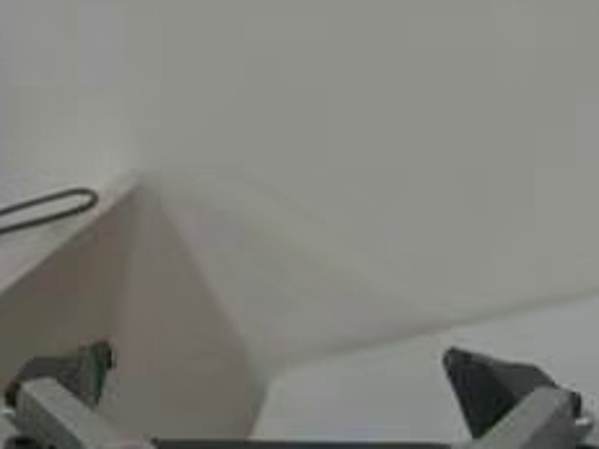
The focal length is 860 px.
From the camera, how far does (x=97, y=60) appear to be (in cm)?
71.0

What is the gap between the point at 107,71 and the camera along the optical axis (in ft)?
2.33

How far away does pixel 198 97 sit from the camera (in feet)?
2.31

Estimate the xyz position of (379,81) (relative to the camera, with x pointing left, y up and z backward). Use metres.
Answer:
(-0.063, 0.114, -0.677)

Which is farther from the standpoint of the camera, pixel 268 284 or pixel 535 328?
pixel 268 284

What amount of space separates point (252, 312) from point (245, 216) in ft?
0.28

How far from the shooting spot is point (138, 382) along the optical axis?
78.7cm

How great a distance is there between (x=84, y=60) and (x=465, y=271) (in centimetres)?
36.3

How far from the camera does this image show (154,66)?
2.306 feet

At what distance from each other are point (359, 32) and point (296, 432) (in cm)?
30.7

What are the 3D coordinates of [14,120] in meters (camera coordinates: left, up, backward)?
(0.253, 0.092, -0.737)

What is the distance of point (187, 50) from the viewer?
694 millimetres

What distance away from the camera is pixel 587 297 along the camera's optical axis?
690 millimetres

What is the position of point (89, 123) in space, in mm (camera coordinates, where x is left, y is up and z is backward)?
(183, 88, -726)

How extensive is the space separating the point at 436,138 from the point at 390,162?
0.04 meters

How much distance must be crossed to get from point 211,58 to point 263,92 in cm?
5.1

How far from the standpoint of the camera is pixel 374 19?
66.4cm

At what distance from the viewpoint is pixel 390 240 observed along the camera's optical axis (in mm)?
711

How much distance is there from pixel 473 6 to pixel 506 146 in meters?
0.11
